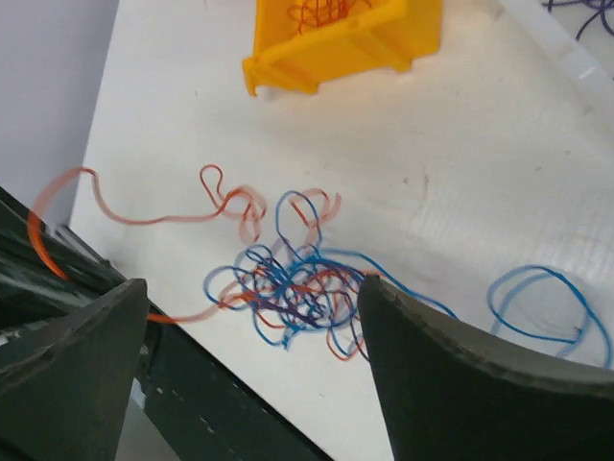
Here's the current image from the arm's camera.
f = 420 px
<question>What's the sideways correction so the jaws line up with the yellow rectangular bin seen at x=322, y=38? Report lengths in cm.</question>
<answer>4.6 cm right, roughly.</answer>
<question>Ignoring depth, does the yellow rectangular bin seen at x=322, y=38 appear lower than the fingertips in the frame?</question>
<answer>No.</answer>
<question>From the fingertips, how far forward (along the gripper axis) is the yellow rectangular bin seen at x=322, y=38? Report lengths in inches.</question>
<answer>7.9 in more.</answer>
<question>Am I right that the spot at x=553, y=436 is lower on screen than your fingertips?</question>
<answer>Yes.</answer>
